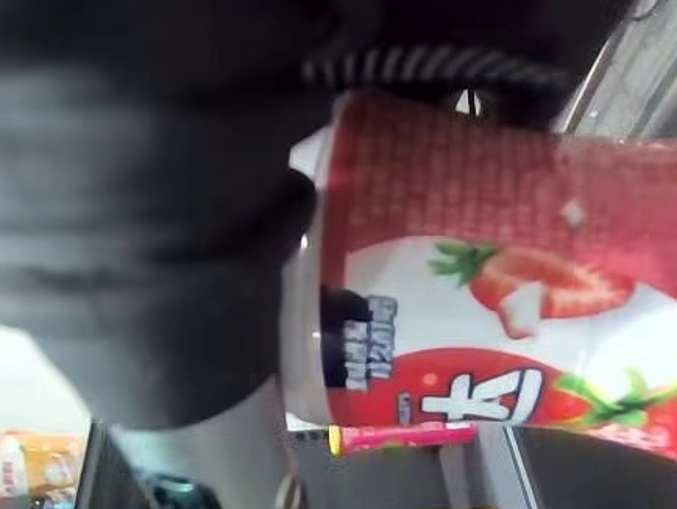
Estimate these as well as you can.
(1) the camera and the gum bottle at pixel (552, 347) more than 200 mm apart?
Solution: No.
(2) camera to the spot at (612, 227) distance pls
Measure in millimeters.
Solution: Maybe 75 mm.
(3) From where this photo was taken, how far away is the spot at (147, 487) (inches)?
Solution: Somewhere near 2.9 in.
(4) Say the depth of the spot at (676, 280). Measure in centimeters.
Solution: Its depth is about 7.3 cm.
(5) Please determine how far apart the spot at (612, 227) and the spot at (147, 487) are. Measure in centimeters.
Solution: Looks like 8.6 cm.
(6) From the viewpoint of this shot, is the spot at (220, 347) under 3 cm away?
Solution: No.
